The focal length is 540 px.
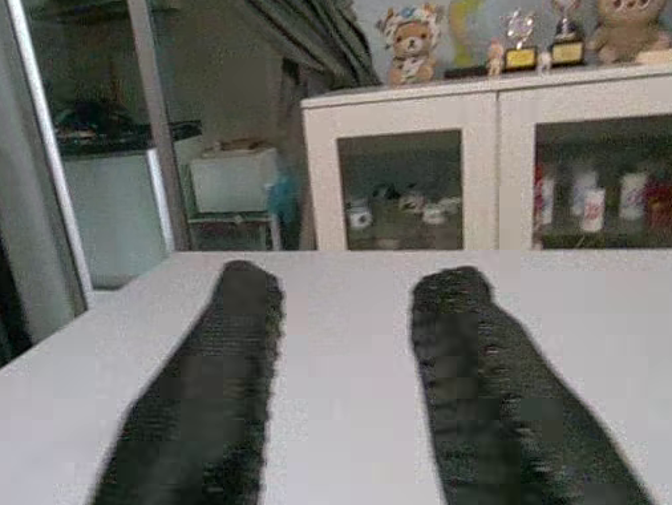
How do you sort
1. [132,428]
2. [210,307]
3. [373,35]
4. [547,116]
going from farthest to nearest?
1. [373,35]
2. [547,116]
3. [210,307]
4. [132,428]

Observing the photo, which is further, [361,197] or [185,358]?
[361,197]

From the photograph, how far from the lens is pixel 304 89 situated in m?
1.355

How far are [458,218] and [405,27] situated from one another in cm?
45.5

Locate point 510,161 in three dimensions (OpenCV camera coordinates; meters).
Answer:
(0.311, -0.164, 0.981)

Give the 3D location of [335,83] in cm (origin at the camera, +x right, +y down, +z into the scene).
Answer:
(-0.6, -41.0, 129.5)

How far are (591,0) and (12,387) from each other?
4.054 feet

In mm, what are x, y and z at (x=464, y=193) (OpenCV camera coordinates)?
(238, -111, 1024)

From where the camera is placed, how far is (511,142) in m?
0.967

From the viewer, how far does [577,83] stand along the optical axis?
90.8 cm

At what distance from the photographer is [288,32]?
126.0cm

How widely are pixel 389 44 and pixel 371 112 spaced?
0.303 m

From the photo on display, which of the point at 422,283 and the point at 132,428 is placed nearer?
the point at 132,428

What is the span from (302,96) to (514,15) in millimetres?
530

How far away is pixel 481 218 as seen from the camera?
1.034 meters

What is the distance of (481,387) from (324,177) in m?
1.028

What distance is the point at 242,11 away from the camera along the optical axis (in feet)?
4.098

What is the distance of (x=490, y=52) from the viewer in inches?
45.84

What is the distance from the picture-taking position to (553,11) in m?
1.153

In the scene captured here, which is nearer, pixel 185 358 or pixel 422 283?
pixel 185 358

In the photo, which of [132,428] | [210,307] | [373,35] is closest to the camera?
[132,428]

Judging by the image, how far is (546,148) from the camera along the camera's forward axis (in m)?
0.994

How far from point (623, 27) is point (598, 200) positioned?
371 mm
